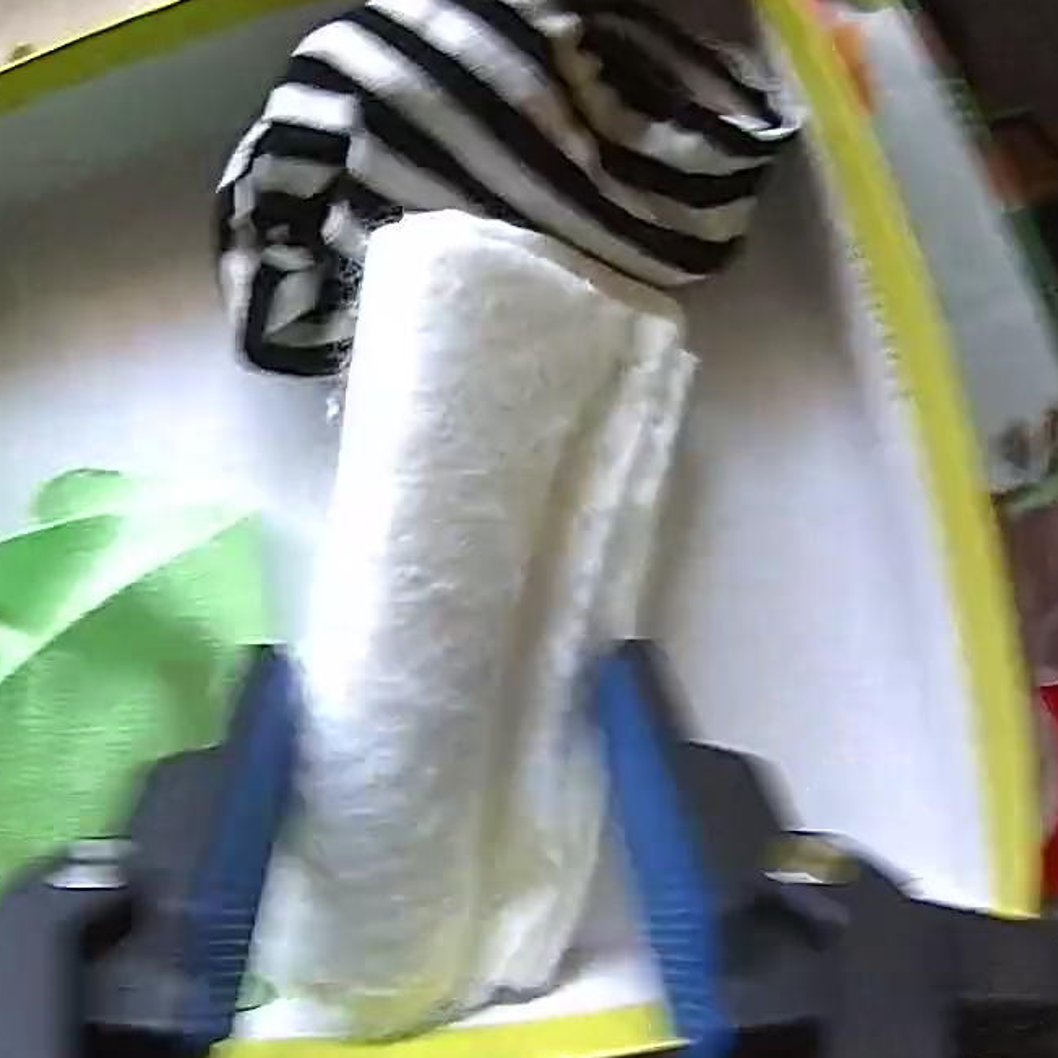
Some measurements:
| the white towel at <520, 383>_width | 3.4 cm |
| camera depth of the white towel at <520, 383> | 12.0 cm |
